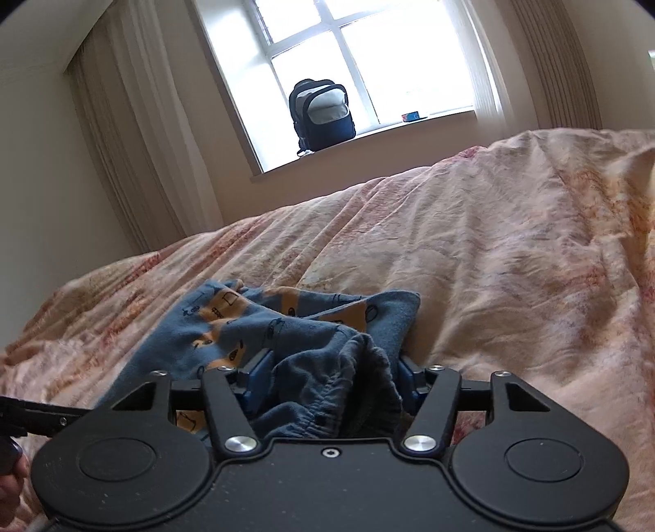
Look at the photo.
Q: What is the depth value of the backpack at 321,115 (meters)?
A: 1.51 metres
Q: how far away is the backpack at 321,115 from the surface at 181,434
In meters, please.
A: 1.74 metres
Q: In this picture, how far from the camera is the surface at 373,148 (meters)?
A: 1.47 metres
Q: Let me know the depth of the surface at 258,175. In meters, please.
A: 1.73 metres
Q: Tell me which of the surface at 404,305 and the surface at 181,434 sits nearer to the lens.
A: The surface at 181,434
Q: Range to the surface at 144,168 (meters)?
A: 1.85 metres
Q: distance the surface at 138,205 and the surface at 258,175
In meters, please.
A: 1.17 metres
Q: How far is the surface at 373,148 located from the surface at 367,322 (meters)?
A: 1.51 metres
